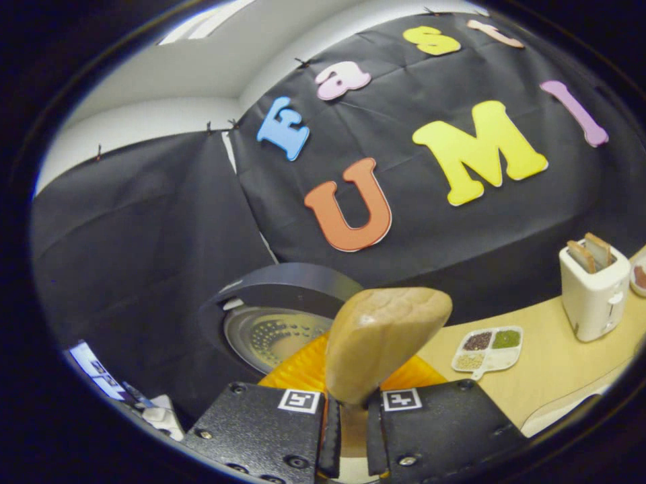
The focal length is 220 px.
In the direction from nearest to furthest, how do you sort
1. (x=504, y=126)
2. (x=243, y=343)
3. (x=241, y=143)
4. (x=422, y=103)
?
(x=243, y=343) → (x=504, y=126) → (x=422, y=103) → (x=241, y=143)

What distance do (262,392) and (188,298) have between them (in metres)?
0.817

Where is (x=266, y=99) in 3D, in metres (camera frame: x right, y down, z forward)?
(-0.317, -0.820, 0.850)

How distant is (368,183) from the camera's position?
2.233ft

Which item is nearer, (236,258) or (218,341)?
(218,341)

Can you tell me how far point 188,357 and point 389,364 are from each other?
35.29 inches

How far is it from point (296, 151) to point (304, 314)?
2.724ft

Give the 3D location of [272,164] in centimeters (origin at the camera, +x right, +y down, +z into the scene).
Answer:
(-22.9, -38.9, 89.1)

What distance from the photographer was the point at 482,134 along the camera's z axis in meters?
0.438

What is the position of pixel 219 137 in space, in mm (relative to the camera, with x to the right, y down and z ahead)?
(-600, -658, 976)

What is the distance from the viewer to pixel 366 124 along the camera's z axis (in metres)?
0.642

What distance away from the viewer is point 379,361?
0.190 feet

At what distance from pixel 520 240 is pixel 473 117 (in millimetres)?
455

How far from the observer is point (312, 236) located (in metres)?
0.827

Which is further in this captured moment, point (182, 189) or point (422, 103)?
point (182, 189)

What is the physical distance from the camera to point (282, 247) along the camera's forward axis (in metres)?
0.888

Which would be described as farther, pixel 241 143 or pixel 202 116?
pixel 202 116

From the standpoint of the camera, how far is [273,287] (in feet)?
0.396

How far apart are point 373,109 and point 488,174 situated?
0.455 m

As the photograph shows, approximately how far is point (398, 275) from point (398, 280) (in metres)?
0.021

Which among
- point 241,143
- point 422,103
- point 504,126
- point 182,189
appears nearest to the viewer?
point 504,126

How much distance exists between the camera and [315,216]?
81.5 cm

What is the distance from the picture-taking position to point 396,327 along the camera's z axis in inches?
2.18
